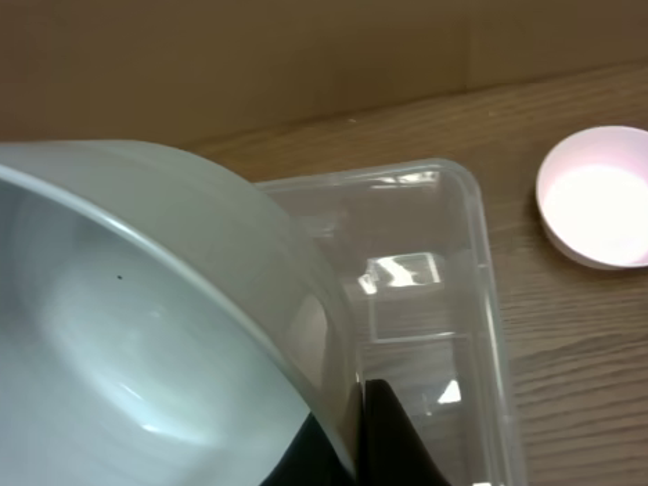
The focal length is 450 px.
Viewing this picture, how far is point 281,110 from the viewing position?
18.47 inches

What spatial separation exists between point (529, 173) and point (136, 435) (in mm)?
378

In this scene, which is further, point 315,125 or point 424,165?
point 315,125

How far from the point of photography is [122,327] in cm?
13.0

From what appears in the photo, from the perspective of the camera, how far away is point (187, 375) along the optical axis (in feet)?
0.43

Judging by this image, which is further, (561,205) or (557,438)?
(561,205)

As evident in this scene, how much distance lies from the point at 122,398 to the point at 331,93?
1.229ft

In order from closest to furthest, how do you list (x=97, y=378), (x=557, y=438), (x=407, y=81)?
(x=97, y=378) < (x=557, y=438) < (x=407, y=81)

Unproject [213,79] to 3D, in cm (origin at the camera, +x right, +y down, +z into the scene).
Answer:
(-10.2, -15.3, 42.5)

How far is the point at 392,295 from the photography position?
1.264 feet

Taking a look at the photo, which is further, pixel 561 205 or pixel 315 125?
pixel 315 125

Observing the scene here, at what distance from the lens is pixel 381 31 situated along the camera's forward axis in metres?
0.38

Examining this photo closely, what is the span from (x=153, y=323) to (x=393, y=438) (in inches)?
3.39

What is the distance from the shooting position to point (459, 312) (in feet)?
1.21

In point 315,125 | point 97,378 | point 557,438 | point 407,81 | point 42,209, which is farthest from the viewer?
point 315,125

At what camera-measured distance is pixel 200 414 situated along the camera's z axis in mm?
134

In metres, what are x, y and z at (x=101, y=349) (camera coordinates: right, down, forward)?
(-0.063, 0.030, 0.132)

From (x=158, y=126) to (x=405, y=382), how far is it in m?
0.36

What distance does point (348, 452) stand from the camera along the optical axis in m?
0.07

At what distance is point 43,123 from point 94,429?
0.44m

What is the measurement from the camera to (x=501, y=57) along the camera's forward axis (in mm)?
404

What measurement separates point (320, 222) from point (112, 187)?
271mm

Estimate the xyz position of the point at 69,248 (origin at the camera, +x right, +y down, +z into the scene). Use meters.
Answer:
(-0.066, 0.001, 0.121)
